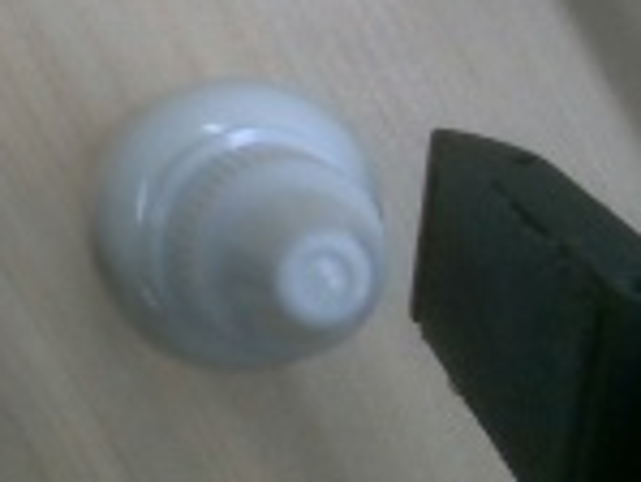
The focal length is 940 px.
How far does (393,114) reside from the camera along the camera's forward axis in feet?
0.495

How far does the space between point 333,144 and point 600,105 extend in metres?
0.044

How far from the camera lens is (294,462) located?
0.503 ft

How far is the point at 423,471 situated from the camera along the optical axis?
6.25 inches

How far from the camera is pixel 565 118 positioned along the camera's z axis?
0.158 m

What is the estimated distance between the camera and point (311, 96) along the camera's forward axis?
14.7 centimetres

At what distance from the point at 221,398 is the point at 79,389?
2.2 centimetres

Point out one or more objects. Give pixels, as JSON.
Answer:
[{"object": "small white bottle", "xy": [238, 221]}]

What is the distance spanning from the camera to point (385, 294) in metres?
0.154

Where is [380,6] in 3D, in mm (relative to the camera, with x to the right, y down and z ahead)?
(9, -37, 148)

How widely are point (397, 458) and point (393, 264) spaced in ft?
0.100

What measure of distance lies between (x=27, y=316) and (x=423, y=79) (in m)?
0.072

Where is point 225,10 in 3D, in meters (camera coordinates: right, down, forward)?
(-0.014, -0.035, 0.142)

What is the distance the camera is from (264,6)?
0.144m

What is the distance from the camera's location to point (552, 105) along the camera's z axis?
0.516 ft
